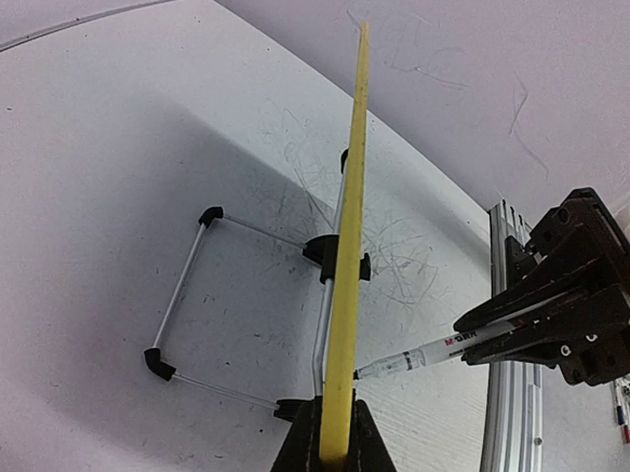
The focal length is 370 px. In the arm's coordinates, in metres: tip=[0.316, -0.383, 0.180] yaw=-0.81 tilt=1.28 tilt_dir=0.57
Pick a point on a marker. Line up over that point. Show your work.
Marker: at (430, 353)
Spot straight below the gripper: (199, 458)
Offset right in the image: about 0.053 m
Offset up in the image: about 0.034 m
Image right, in the arm's axes = (cos(yaw), sin(yaw)) = (cos(-0.81), sin(-0.81)) = (0.689, -0.724)
Image up, in the arm's axes = (-sin(yaw), cos(yaw)) = (0.724, 0.689)
Move = offset right * image right + offset up * image up = 0.053 * (0.689, -0.724) + 0.034 * (0.724, 0.689) = (0.061, -0.015) m
Goal = tip + move = (0.316, -0.383) + (0.061, -0.015) = (0.377, -0.398) m
Length of the move = sqrt(0.061^2 + (-0.015)^2) = 0.063 m
Already lined up (within 0.02 m)? 0.063 >= 0.02, so no
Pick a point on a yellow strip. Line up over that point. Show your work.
Yellow strip: at (337, 405)
Spot straight below the gripper: (199, 458)
Offset right in the image: about -0.015 m, after correcting for the viewing angle (in raw pixels, the point is right of the landing spot)
Offset up in the image: about -0.007 m, after correcting for the viewing angle (in raw pixels, the point is above the landing spot)
Image right, in the arm's axes = (cos(yaw), sin(yaw)) = (cos(-0.81), sin(-0.81)) = (0.689, -0.724)
Image up, in the arm's axes = (-sin(yaw), cos(yaw)) = (0.724, 0.689)
Move = offset right * image right + offset up * image up = -0.015 * (0.689, -0.724) + (-0.007) * (0.724, 0.689) = (-0.015, 0.006) m
Goal = tip + move = (0.316, -0.383) + (-0.015, 0.006) = (0.301, -0.377) m
Length of the move = sqrt((-0.015)^2 + 0.006^2) = 0.016 m
Already lined up (within 0.02 m)? 0.016 < 0.02, so yes
